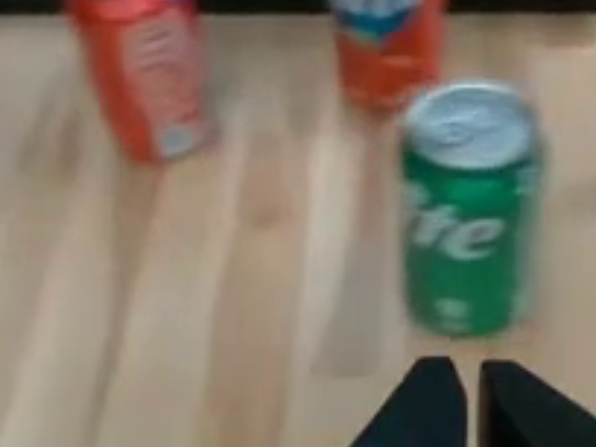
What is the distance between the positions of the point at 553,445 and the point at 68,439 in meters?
0.409

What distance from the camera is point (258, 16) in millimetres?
653

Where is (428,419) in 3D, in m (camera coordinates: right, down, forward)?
(0.012, 0.018, 0.086)

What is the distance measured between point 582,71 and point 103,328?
0.325m

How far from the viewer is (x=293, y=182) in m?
0.549

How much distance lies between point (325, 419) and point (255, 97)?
231 millimetres

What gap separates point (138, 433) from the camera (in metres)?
0.456

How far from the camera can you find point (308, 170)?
55.3 centimetres

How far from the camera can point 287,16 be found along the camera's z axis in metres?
0.649

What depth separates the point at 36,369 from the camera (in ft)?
1.598

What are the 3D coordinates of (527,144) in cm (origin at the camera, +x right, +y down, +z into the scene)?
(9.4, -3.2, 38.2)

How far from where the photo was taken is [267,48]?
0.630m

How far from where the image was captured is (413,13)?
1.700 feet

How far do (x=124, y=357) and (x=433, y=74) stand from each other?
0.241 m

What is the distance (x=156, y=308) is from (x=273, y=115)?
0.494 ft

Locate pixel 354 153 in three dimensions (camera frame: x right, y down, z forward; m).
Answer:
(0.035, -0.041, 0.559)

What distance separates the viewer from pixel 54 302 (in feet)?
1.685

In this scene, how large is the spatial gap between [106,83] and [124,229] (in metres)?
0.080
